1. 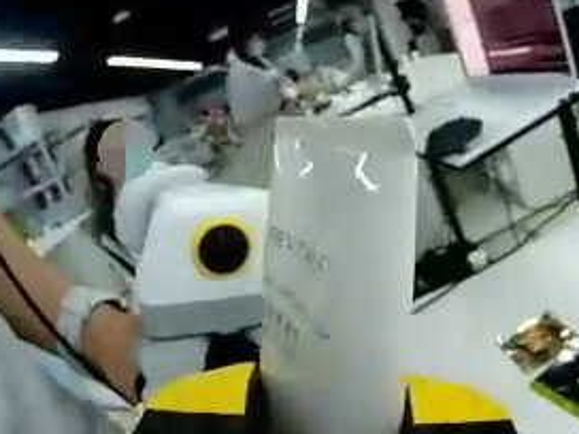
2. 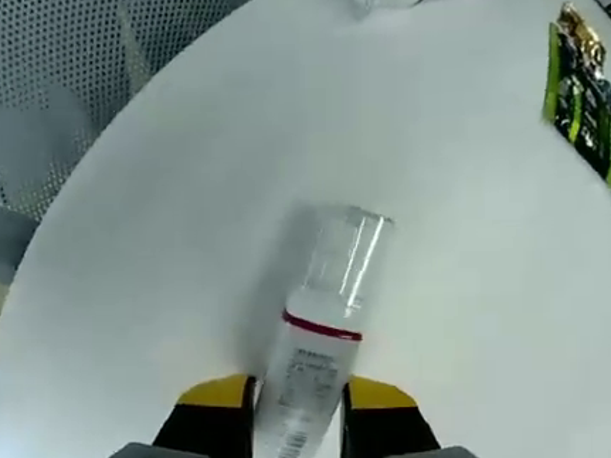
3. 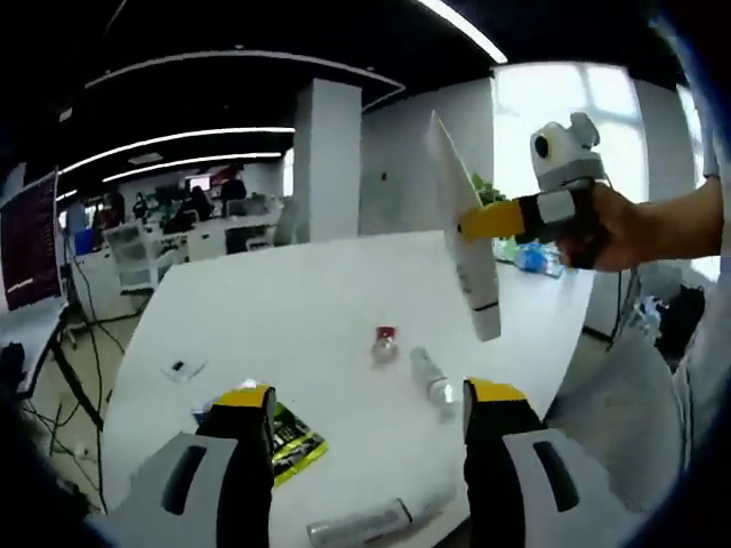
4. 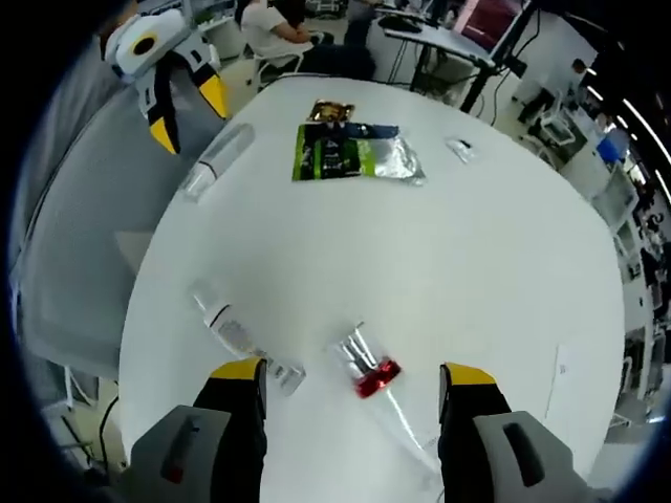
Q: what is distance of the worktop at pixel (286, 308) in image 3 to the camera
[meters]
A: 0.5 m
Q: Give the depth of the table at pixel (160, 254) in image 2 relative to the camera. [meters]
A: 0.1 m
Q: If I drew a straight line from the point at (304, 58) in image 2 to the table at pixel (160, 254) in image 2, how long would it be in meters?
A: 0.1 m
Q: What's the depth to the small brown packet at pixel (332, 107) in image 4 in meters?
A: 0.3 m
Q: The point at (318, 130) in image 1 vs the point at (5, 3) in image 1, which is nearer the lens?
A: the point at (318, 130) in image 1
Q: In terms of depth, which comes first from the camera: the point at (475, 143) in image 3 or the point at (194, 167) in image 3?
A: the point at (475, 143) in image 3
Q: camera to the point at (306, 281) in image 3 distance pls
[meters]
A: 0.7 m
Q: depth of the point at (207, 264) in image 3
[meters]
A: 0.8 m
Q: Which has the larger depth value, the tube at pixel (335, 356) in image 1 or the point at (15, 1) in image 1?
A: the point at (15, 1) in image 1
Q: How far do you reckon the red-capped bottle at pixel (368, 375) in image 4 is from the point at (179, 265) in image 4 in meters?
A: 0.2 m
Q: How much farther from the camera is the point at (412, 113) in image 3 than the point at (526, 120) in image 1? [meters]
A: 2.3 m
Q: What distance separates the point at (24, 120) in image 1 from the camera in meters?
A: 4.3 m
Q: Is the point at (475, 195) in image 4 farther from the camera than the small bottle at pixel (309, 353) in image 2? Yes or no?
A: yes
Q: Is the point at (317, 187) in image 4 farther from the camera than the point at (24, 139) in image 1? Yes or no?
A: no
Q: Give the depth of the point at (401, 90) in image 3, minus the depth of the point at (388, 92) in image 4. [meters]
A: 2.5 m
